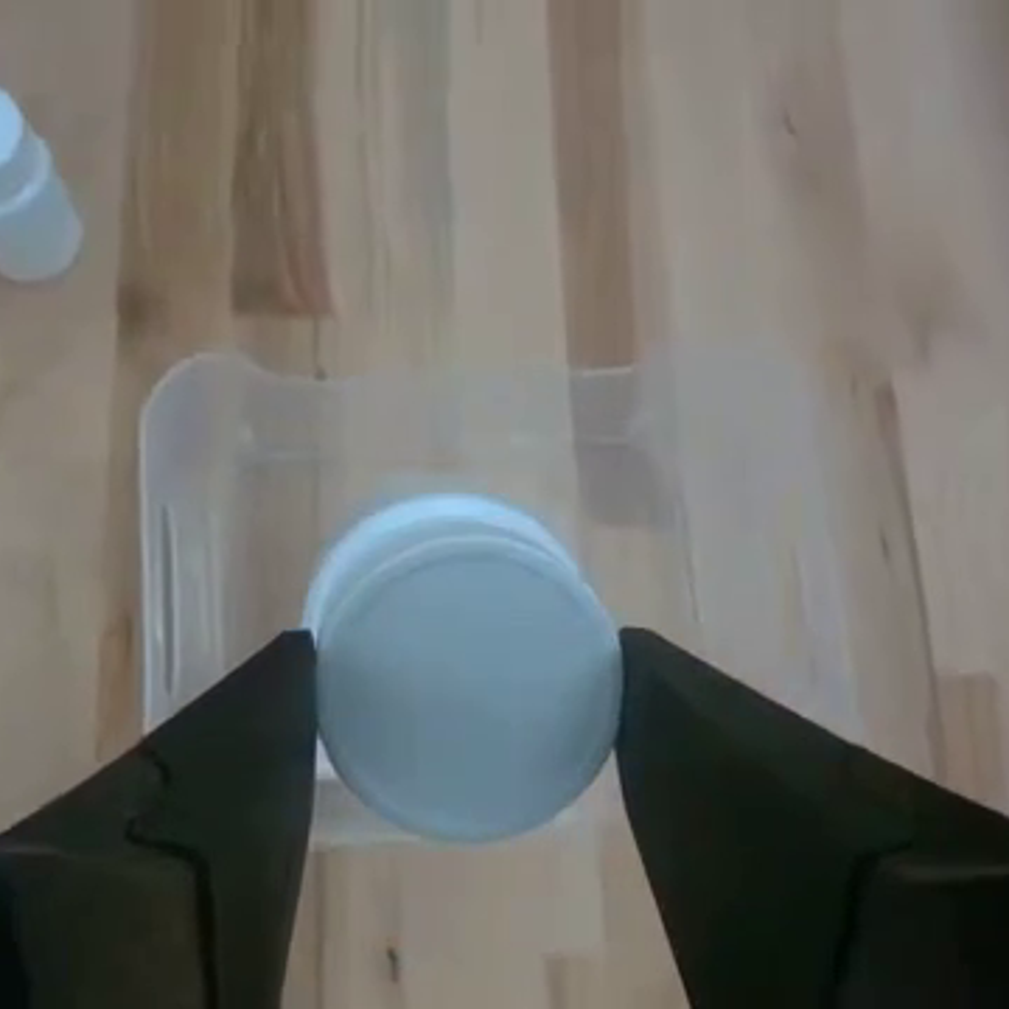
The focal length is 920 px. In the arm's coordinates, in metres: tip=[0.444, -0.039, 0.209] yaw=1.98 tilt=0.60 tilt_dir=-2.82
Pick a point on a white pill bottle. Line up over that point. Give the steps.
White pill bottle: at (463, 699)
Spot straight below the gripper: (463, 669)
Offset right in the image ~ -0.001 m
Offset up in the image ~ -0.004 m
Image right, in the arm's axes = (cos(yaw), sin(yaw)) = (cos(1.98), sin(1.98)) = (-0.398, 0.917)
Image up, in the arm's axes = (-sin(yaw), cos(yaw)) = (-0.917, -0.398)
Move = offset right * image right + offset up * image up = -0.001 * (-0.398, 0.917) + (-0.004) * (-0.917, -0.398) = (0.004, 0.001) m
New position = tip + move = (0.444, -0.039) + (0.004, 0.001) = (0.448, -0.038) m
Distance to move = sqrt(0.004**2 + 0.001**2) = 0.004 m
Already lined up (within 0.02 m)? 0.004 < 0.02, so yes
